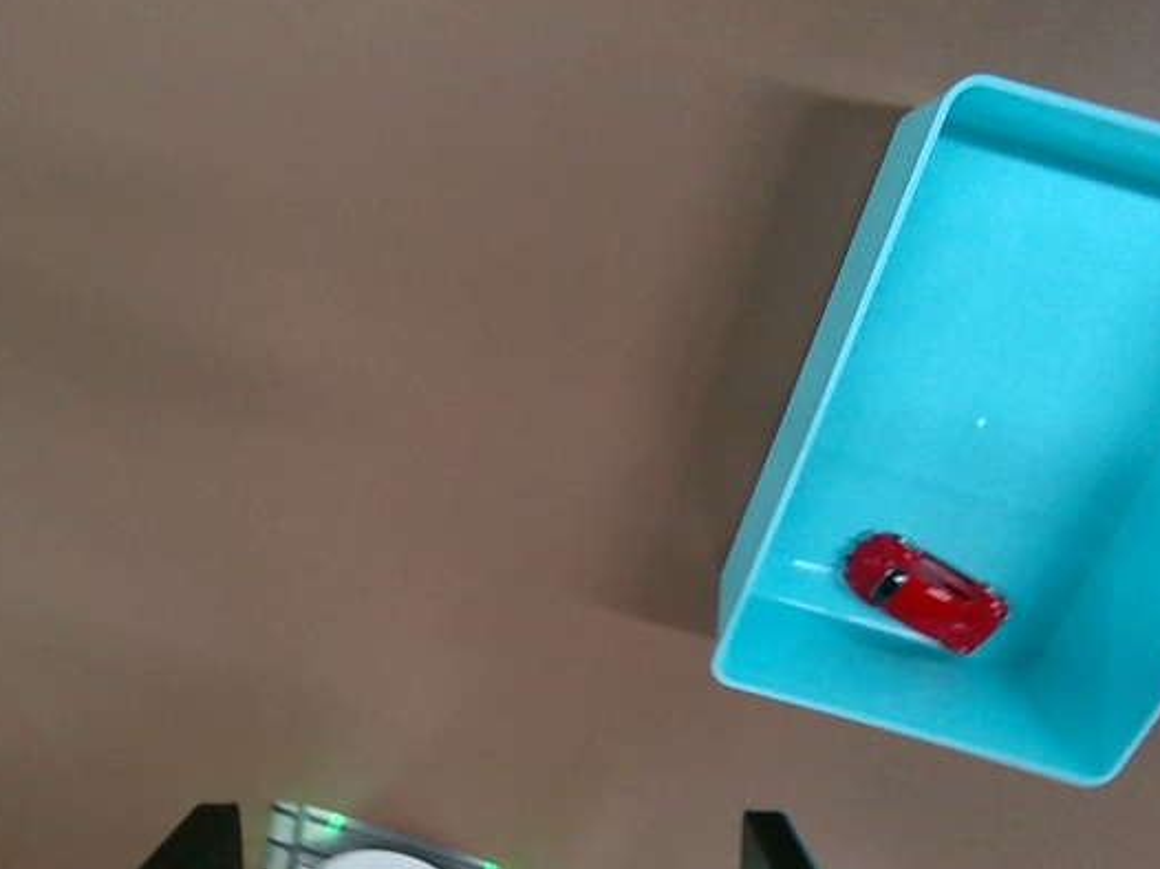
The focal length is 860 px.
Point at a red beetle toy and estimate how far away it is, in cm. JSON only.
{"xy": [925, 594], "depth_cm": 49.4}
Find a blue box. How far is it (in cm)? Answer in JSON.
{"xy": [808, 442], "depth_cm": 39.0}
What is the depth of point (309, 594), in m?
0.565
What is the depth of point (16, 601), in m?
0.590
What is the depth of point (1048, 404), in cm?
47.1
